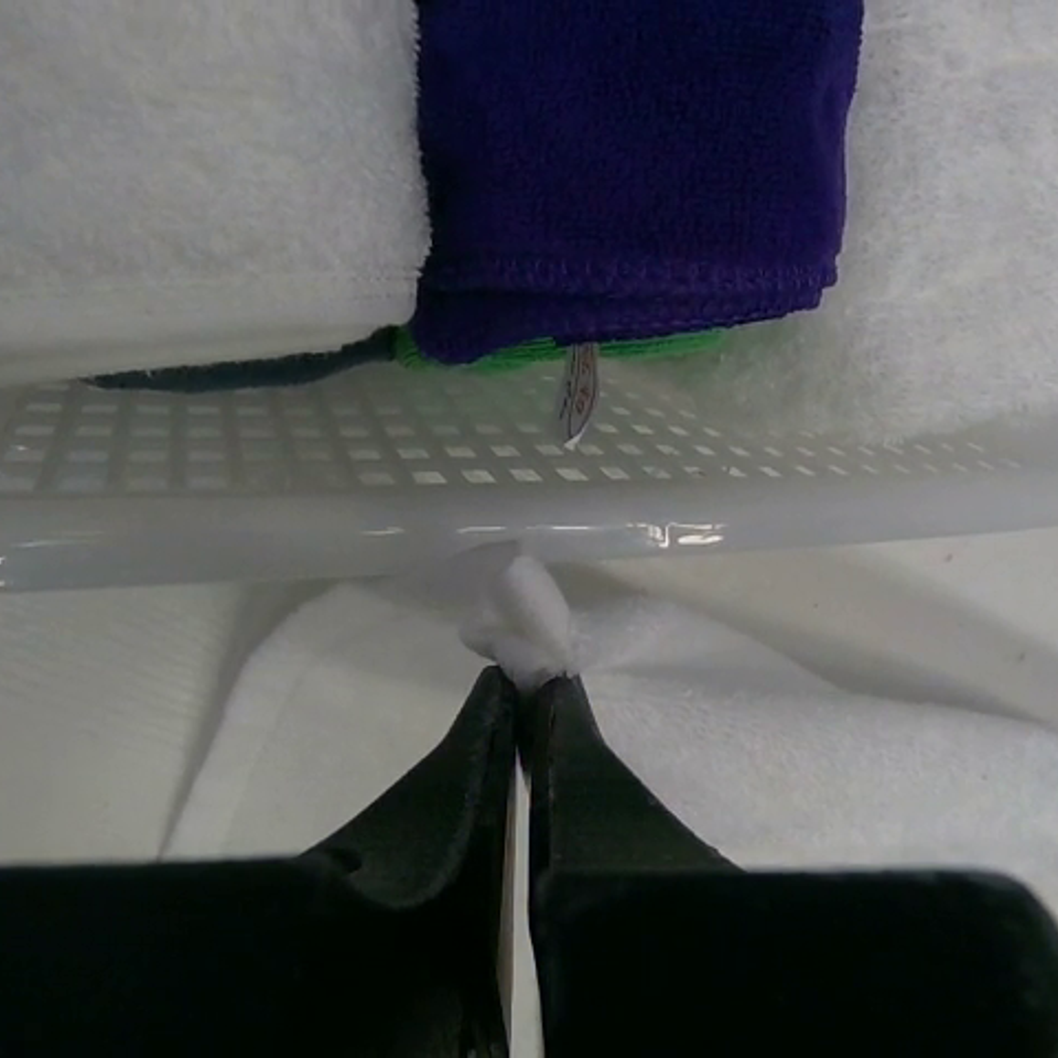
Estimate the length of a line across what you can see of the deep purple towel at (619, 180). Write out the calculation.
True size ~ 7.2 cm
Opposite edges: (428, 180), (843, 180)
Size in the image = 843 - 428 = 415 px
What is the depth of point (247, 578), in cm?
15.2
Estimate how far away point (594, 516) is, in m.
0.18
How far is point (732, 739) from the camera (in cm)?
31.7
